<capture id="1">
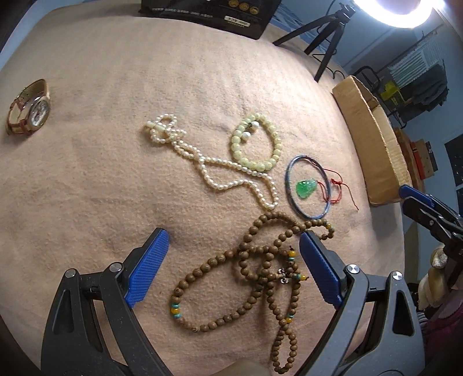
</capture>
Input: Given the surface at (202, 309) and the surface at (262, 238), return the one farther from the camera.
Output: the surface at (262, 238)
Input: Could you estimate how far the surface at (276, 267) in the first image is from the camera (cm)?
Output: approximately 13.7 centimeters
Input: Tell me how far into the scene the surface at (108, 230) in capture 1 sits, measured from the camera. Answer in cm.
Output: approximately 9.6 centimeters
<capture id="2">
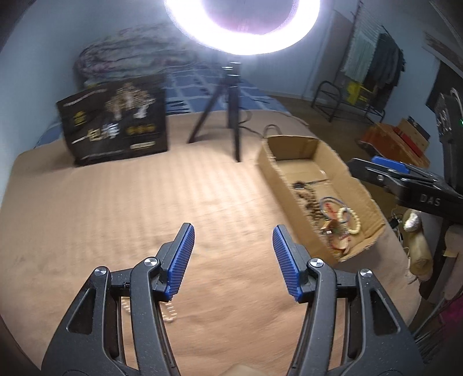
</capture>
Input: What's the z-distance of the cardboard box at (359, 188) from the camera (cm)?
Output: approximately 29.9 centimeters
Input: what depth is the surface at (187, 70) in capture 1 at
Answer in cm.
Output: approximately 16.5 centimeters
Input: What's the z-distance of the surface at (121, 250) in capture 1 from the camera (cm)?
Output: approximately 9.7 centimeters
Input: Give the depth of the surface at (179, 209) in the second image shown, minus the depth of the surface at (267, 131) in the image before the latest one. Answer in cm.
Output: 9.0 centimeters
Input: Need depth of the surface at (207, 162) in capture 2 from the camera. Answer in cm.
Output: approximately 35.7 centimeters
